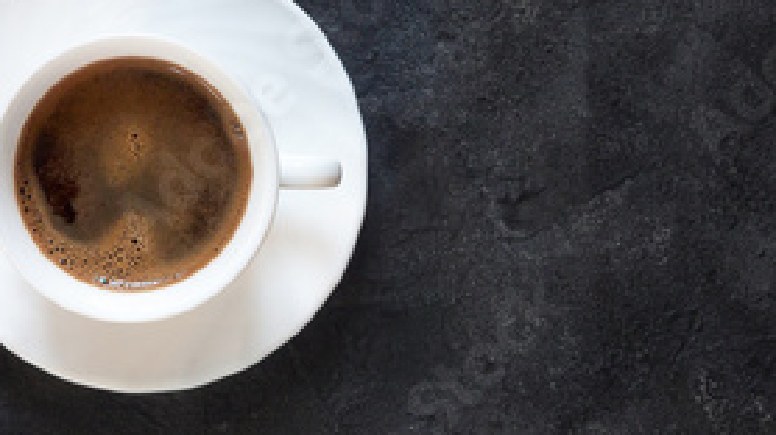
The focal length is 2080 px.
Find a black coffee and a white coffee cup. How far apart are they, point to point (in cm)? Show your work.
Black coffee: pixel (132, 174), depth ≈ 66.8 cm
White coffee cup: pixel (213, 269), depth ≈ 65.0 cm
Offset in the image plane ≈ 3.9 cm
Depth offset = 66.8 - 65.0 = 1.8 cm
Distance = √(offset in the image plane² + depth offset²) = √(3.9² + 1.8²) = 4.3 cm
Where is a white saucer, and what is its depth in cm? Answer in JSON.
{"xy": [224, 37], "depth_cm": 66.0}
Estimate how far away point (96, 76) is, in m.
0.66
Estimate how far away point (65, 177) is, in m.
0.67
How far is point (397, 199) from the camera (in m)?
0.71
